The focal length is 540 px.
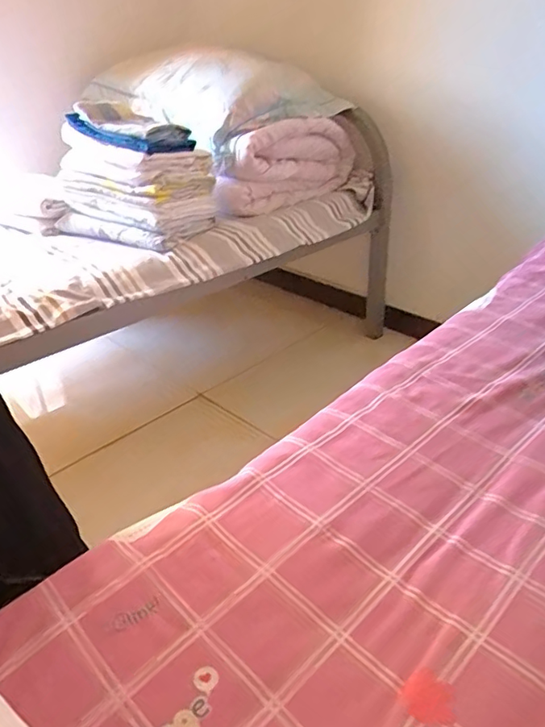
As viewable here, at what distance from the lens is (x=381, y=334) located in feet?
5.764

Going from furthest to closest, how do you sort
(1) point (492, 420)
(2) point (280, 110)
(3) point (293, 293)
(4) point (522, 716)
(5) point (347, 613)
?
1. (3) point (293, 293)
2. (2) point (280, 110)
3. (1) point (492, 420)
4. (5) point (347, 613)
5. (4) point (522, 716)

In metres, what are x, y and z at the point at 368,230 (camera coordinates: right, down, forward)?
(0.300, -0.413, 1.690)

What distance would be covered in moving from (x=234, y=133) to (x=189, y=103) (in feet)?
0.631

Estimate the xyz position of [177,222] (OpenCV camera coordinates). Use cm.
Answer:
(-21.3, -31.6, 121.8)

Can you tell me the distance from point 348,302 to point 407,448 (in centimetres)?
136.6

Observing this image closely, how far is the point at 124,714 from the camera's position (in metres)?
0.353

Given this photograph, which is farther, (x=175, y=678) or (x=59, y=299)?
(x=59, y=299)

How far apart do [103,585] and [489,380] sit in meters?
0.490

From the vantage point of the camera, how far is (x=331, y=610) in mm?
418

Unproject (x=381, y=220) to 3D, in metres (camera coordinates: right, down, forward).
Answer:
(0.319, -0.418, 1.585)

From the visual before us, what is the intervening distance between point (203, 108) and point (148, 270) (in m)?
0.496

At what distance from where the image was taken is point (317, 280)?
204.1 cm

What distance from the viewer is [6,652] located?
1.274 feet

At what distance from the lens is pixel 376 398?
0.645m

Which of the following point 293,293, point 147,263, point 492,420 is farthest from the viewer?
point 293,293

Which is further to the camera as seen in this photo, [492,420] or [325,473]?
[492,420]

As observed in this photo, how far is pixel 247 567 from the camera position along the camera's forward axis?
44.8cm

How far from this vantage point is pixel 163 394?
1.685m

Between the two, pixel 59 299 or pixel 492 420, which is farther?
pixel 59 299

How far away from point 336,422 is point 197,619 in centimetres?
27.1

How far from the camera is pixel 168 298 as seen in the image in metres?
1.206

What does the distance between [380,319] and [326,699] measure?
148.9 cm
